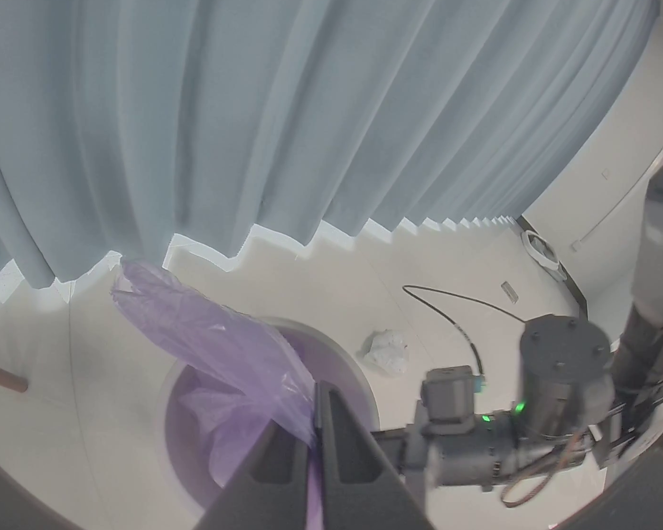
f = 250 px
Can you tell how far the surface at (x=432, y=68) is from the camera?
~42.0 cm
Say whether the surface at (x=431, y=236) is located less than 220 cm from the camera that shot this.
yes
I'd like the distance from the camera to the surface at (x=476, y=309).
~90.3 cm
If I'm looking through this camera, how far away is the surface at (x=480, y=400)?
~63.3 cm
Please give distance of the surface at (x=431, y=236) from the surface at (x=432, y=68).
~76.3 cm
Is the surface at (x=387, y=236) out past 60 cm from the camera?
yes
